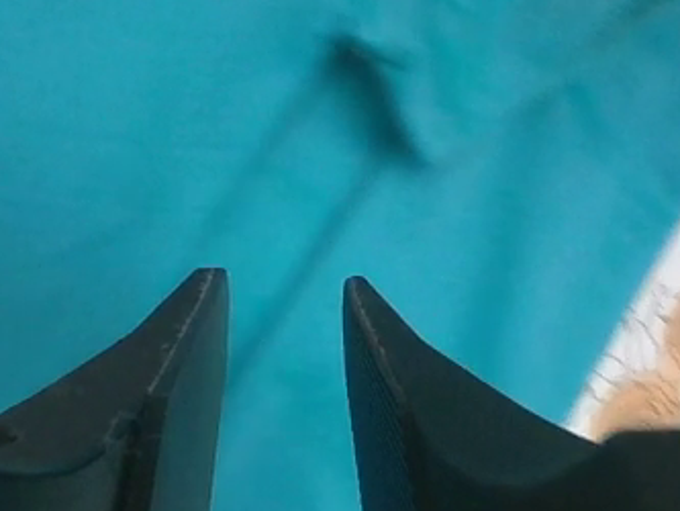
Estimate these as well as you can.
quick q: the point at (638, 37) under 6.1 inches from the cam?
no
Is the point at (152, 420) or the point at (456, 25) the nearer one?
That would be the point at (152, 420).
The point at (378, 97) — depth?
It's roughly 9.2 inches from the lens.
